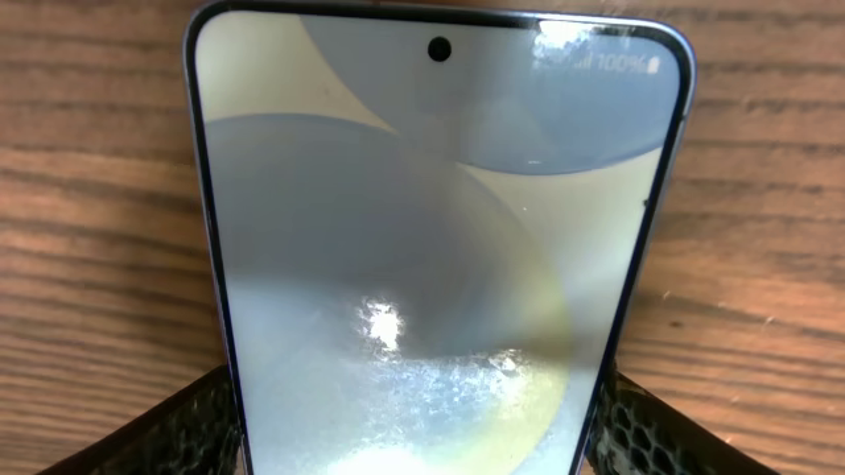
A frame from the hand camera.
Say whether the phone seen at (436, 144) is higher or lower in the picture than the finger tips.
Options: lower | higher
higher
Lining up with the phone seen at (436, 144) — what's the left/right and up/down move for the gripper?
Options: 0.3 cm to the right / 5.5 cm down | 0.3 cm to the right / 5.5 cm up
0.3 cm to the right / 5.5 cm up
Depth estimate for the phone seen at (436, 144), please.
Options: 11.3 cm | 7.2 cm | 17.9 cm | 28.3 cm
7.2 cm
